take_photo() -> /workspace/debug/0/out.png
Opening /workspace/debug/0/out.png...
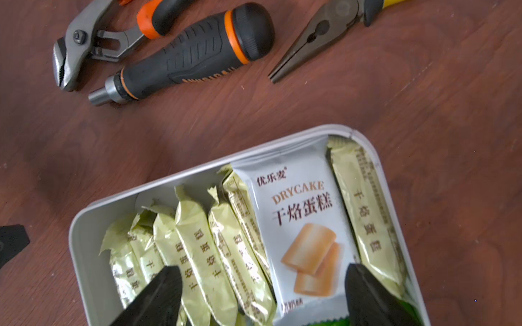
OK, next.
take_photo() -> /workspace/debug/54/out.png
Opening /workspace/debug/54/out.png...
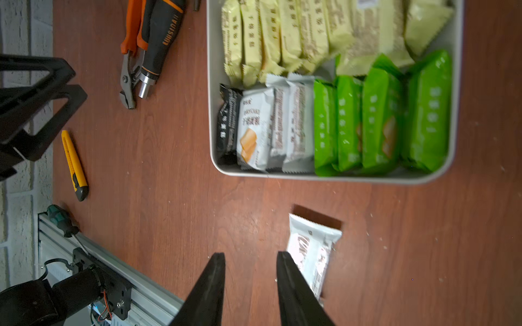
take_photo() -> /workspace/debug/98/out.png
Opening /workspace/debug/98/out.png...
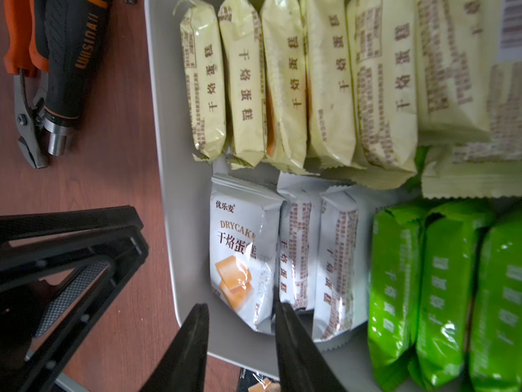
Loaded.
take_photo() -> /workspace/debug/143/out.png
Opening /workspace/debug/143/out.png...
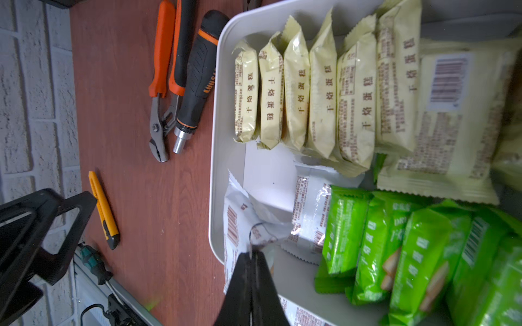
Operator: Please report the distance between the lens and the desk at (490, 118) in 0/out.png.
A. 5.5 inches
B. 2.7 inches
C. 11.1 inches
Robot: A
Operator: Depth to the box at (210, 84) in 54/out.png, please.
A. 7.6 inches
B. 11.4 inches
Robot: A
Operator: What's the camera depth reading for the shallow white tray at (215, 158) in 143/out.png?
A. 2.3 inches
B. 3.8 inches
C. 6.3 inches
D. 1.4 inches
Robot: C
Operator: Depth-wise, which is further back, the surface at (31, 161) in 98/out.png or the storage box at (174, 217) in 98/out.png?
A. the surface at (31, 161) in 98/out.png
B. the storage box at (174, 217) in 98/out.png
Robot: A
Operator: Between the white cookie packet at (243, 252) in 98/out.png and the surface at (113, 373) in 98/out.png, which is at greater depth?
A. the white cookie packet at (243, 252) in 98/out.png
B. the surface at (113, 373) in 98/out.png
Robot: B
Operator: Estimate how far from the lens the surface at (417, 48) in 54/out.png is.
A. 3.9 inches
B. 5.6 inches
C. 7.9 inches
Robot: B
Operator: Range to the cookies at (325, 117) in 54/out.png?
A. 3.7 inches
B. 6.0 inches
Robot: B
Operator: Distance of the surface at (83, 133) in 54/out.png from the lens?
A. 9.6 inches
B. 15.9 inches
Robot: B
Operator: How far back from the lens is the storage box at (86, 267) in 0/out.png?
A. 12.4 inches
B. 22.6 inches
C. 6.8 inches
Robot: C
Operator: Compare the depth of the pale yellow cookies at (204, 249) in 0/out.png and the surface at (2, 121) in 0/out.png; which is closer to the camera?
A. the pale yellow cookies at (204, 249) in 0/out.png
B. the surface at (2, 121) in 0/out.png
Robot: A
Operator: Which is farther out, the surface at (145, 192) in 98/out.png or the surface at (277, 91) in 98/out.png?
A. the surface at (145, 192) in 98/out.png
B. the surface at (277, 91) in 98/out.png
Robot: A
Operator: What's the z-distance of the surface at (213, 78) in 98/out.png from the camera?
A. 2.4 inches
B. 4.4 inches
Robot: B
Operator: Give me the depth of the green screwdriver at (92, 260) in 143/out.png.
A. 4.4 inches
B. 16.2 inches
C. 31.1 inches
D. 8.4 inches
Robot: B
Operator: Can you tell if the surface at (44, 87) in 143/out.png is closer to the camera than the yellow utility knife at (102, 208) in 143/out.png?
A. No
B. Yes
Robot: A
